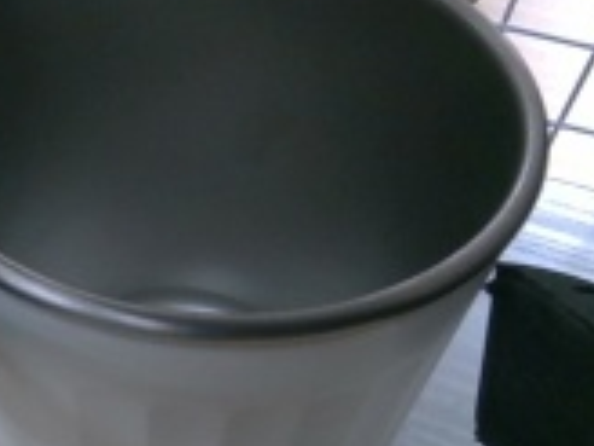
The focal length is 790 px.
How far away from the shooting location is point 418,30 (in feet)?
0.43

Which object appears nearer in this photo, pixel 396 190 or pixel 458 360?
pixel 396 190

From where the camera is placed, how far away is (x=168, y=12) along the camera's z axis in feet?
0.46

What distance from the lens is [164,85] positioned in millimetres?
148

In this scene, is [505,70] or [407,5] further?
[407,5]

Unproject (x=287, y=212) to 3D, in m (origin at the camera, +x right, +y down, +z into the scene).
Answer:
(-0.003, -0.002, 0.160)

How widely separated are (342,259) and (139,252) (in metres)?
0.04

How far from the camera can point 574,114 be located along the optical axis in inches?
12.27

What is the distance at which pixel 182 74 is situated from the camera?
0.484 feet

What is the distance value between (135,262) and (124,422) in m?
0.07

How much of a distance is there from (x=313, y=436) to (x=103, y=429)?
0.03m

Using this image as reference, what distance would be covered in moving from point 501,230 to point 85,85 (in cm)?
8.6

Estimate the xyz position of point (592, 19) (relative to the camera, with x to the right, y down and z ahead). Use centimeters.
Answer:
(11.7, -8.3, 35.9)

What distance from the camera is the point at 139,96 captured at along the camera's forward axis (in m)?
0.15

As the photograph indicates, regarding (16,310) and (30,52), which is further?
(30,52)

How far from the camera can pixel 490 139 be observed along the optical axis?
0.321 feet

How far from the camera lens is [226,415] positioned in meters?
0.07

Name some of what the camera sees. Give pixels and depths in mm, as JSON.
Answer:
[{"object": "mug", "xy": [201, 426], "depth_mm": 78}]
